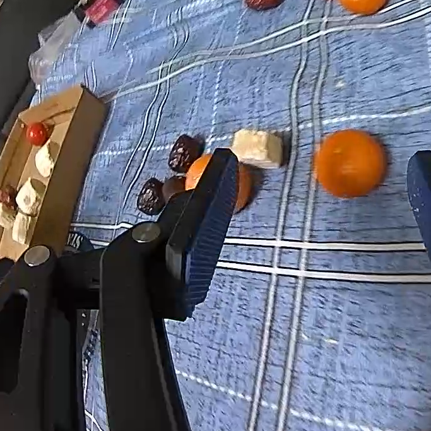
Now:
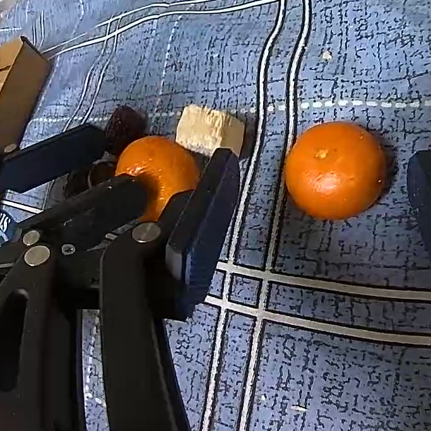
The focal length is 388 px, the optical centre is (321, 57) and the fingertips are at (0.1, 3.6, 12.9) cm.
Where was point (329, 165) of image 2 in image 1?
[344, 160]
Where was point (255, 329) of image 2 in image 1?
[298, 285]
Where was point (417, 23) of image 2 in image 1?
[405, 53]
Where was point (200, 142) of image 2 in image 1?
[251, 155]
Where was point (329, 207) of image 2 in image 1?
[345, 190]
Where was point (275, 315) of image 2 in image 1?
[312, 273]
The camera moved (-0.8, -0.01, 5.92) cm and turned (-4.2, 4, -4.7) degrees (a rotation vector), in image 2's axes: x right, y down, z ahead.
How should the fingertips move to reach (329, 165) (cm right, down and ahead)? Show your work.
Match in image 1: (344, 160)
Lens distortion: small
Without the rotation = (344, 160) rotated by (4.2, -4, 4.7) degrees = (310, 130)
Disparity in y = 130 - 165 = -35 px
Pixels from centre = 130 - 57 = 73 px
Depth = (focal length · move down - pixels from centre · move ahead) / disparity = (388 · (-0.01) - 73 · 5.92) / (-35) = (-3.88 - 432.16) / (-35) = -436.04 / (-35) = 12.5 cm
Right of the camera = (x - centre x) · depth / focal length = (329 - 321) · 12.5 / 388 = 0.3 cm
Down from the camera = (y - centre y) · depth / focal length = (165 - 57) · 12.5 / 388 = 3.5 cm
Offset = (right, down, depth) - fingertips = (0.3, 3.5, 12.5) - (0.1, 3.6, 12.9) = (0.2, -0.1, -0.4) cm
Would closing now pinch that exact spot? yes
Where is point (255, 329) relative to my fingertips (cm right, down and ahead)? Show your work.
Match in image 1: (298, 285)
Lens distortion: too large to triangulate
Estimated depth ≈ 11.1 cm
Right of the camera ≈ -2.3 cm
Down from the camera ≈ 9.6 cm
Offset = (right, down, depth) - fingertips = (-2.3, 9.6, 11.1) - (0.1, 3.6, 12.9) = (-2.4, 6.0, -1.8) cm
Would closing now pinch that exact spot? no
